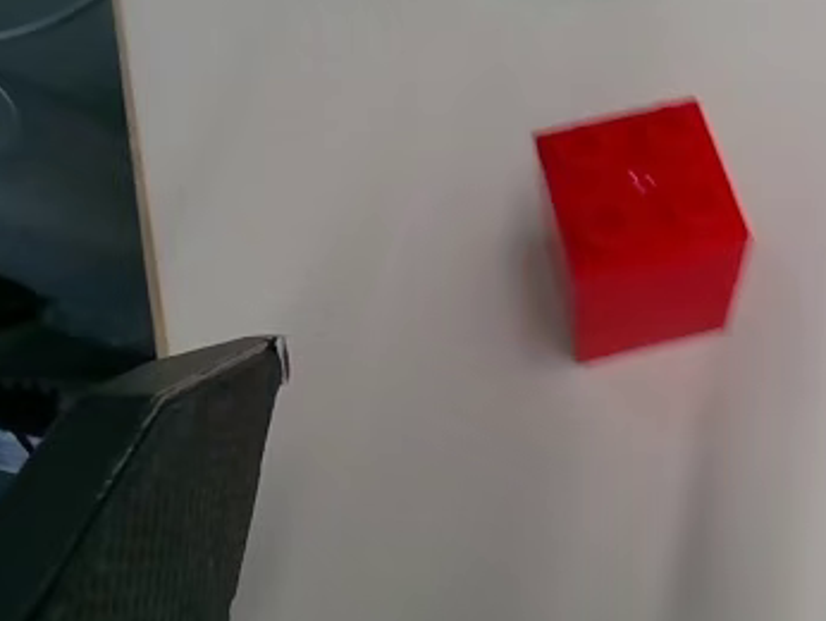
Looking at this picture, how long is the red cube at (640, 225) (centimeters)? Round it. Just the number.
4
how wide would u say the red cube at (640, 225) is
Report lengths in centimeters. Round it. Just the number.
3
